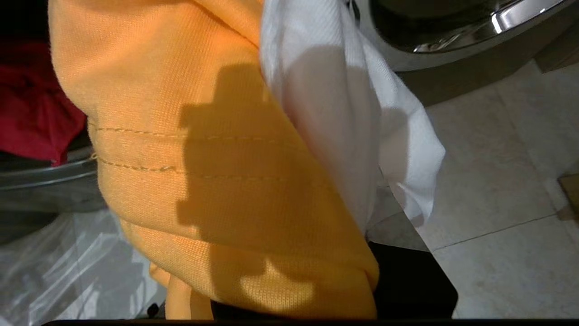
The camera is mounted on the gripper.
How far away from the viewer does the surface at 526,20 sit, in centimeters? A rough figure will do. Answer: 50 centimeters
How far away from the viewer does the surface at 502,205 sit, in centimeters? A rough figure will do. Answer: 79 centimeters
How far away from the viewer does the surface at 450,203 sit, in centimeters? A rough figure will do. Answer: 81 centimeters
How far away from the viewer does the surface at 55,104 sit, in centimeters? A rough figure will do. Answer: 56 centimeters
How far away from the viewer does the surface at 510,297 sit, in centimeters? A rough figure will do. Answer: 74 centimeters
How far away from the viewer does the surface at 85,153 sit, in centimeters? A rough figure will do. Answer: 60 centimeters
